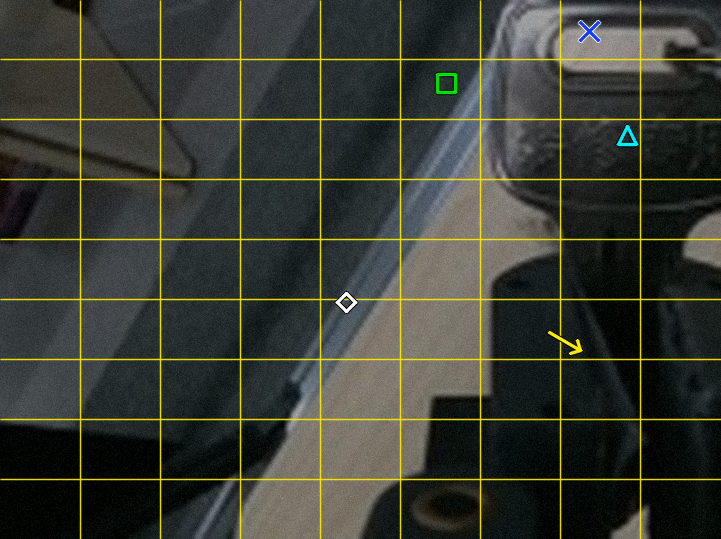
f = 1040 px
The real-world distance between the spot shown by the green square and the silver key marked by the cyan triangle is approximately 1202 mm.
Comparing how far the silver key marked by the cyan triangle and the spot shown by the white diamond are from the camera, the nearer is the silver key marked by the cyan triangle.
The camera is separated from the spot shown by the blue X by 102 mm.
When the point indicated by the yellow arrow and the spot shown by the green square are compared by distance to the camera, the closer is the point indicated by the yellow arrow.
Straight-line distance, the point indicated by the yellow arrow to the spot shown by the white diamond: 1262 mm.
